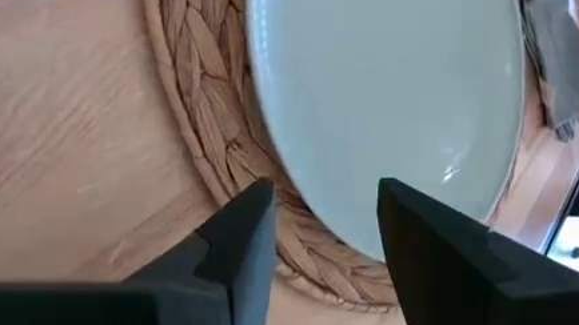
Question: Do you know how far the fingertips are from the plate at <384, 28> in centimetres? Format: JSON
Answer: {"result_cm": 18.5}

